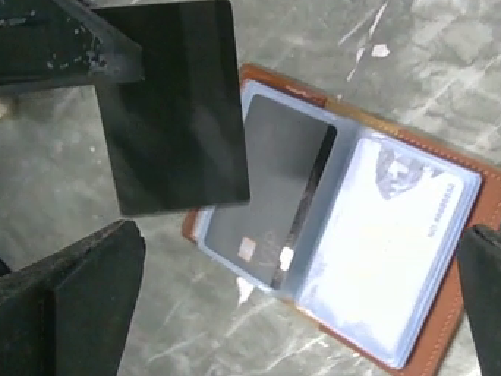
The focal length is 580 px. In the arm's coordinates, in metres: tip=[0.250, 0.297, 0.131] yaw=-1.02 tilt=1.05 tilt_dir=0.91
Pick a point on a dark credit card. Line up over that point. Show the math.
Dark credit card: at (290, 142)
Where the gripper would land: (460, 217)
Gap right in the image ~ -0.078 m
Gap up in the image ~ 0.035 m
Image right, in the arm's axes = (cos(yaw), sin(yaw)) = (cos(-1.02), sin(-1.02)) = (0.523, -0.852)
Image up, in the arm's axes = (-sin(yaw), cos(yaw)) = (0.852, 0.523)
Move = gap right * image right + gap up * image up = -0.078 * (0.523, -0.852) + 0.035 * (0.852, 0.523) = (-0.011, 0.085) m
Target = tip + move = (0.250, 0.297) + (-0.011, 0.085) = (0.239, 0.382) m
Distance to move = sqrt((-0.011)**2 + 0.085**2) = 0.086 m
Lined up before moving (within 0.02 m)? 0.086 >= 0.02, so no
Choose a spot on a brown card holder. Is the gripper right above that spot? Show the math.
Brown card holder: at (498, 189)
Where the gripper would land: (460, 217)
Gap right in the image ~ 0.019 m
Gap up in the image ~ 0.012 m
Image right, in the arm's axes = (cos(yaw), sin(yaw)) = (cos(-1.02), sin(-1.02)) = (0.523, -0.852)
Image up, in the arm's axes = (-sin(yaw), cos(yaw)) = (0.852, 0.523)
Move = gap right * image right + gap up * image up = 0.019 * (0.523, -0.852) + 0.012 * (0.852, 0.523) = (0.020, -0.010) m
Target = tip + move = (0.250, 0.297) + (0.020, -0.010) = (0.270, 0.287) m
Distance to move = sqrt(0.020**2 + (-0.010)**2) = 0.022 m
Lined up (within 0.02 m)? 0.022 >= 0.02, so no
